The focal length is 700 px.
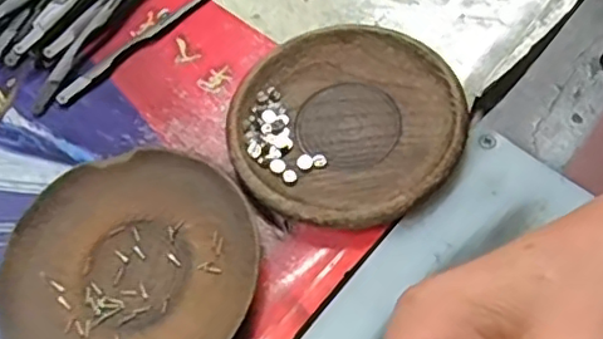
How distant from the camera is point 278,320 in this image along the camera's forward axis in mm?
315

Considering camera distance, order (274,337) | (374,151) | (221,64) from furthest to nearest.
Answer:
(221,64), (374,151), (274,337)

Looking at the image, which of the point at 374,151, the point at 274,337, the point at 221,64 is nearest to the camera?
the point at 274,337

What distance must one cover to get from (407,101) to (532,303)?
0.178 meters

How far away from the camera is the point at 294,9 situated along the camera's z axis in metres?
0.396

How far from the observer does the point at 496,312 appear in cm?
19.5

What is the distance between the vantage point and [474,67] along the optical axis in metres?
0.362

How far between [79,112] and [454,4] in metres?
0.214

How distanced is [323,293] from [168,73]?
15.1 cm

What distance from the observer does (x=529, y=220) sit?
32.1 cm

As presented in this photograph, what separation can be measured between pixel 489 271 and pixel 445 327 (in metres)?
0.020

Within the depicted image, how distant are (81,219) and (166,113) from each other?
0.231 ft

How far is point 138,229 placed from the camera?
340 millimetres

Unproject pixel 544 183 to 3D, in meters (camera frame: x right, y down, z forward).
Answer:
(0.116, 0.007, 0.327)

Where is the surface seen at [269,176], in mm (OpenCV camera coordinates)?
(-15, 3, 336)

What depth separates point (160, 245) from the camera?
335 millimetres

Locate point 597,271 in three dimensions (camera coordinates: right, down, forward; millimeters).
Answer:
(80, 28, 186)

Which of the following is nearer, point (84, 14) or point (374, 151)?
point (374, 151)

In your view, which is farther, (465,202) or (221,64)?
(221,64)

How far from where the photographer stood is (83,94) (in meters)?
0.382

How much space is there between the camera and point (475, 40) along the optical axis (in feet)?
1.218

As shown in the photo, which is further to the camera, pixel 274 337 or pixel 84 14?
pixel 84 14
